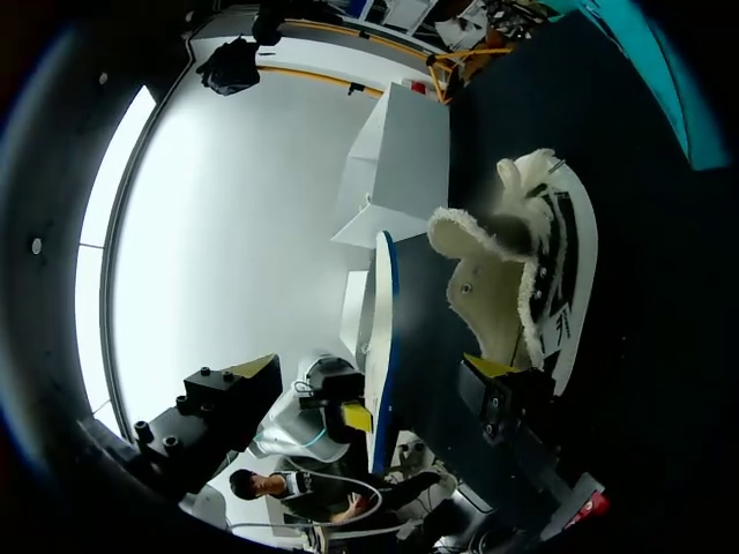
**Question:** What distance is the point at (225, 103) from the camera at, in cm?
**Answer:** 128.9 centimeters

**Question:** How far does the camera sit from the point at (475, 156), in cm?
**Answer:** 33.9 centimeters

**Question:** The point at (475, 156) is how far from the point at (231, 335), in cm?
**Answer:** 163.4 centimeters

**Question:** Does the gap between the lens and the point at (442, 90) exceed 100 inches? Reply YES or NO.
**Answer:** NO

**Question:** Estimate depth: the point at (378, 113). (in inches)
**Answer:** 19.5 inches

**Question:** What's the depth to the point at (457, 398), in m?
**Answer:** 0.293 meters

